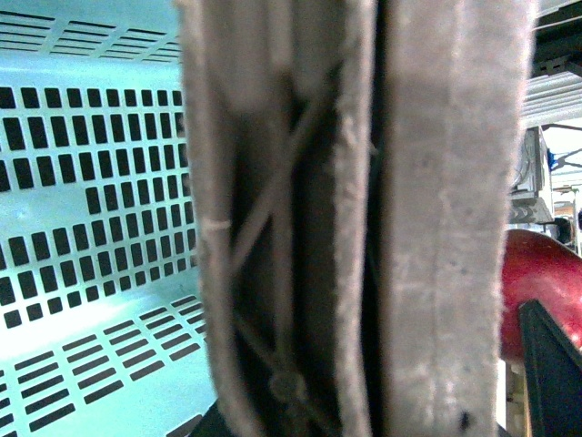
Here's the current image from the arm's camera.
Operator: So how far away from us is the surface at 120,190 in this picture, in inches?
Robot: Around 11.3 inches.
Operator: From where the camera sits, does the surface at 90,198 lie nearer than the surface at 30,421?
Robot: no
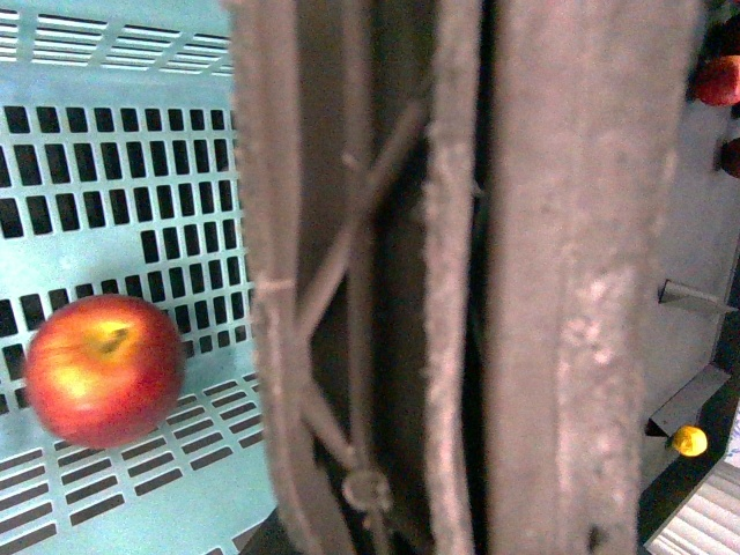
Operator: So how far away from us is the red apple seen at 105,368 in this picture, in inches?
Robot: Around 9.2 inches.
